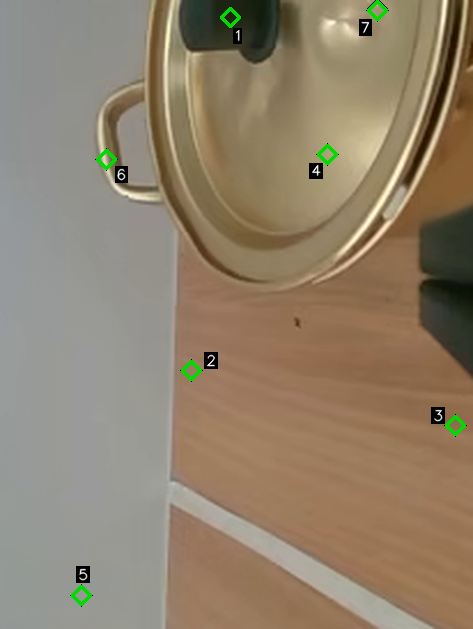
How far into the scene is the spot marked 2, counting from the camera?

Roughly 19.4 in from the viewpoint.

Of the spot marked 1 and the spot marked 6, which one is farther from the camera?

That would be the spot marked 6.

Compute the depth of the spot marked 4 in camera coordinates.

10.3 in, roughly.

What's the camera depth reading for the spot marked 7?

The spot marked 7 sits about 9.3 in away.

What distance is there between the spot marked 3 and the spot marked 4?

About 4.6 in, straight-line.

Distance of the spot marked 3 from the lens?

Roughly 12.8 in from the viewpoint.

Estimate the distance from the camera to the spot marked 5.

I'd say 19.6 in.

